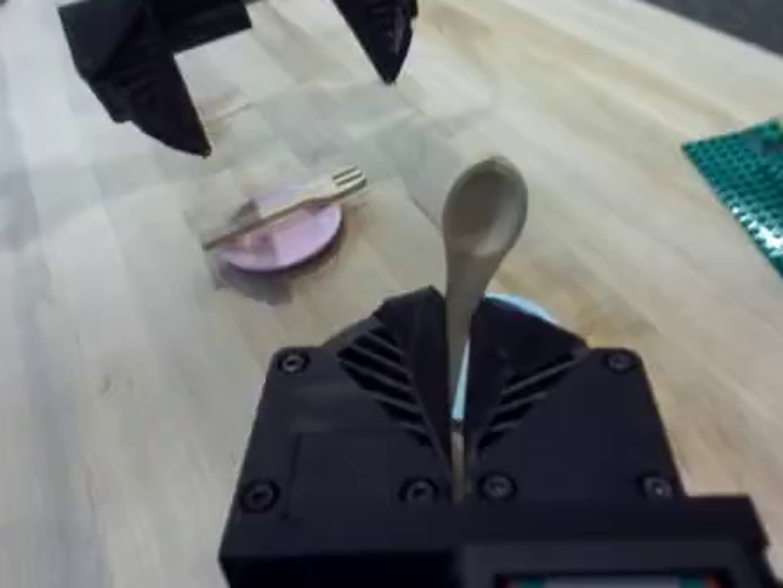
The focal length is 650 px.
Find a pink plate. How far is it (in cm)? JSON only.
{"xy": [279, 245], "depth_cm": 41.0}
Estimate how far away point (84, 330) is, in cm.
38.7
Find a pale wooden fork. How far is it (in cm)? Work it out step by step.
Position in the image: (346, 181)
Edges: (203, 237), (363, 175)
Apparent span = sqrt((363 - 203)^2 + (237 - 175)^2) = 172 px
Real span ≈ 11.2 cm
Depth = focal length * real span / apparent span = 650 * 11.2 / 172 = 42.3 cm
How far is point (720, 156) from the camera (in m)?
0.425
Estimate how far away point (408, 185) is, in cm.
44.9
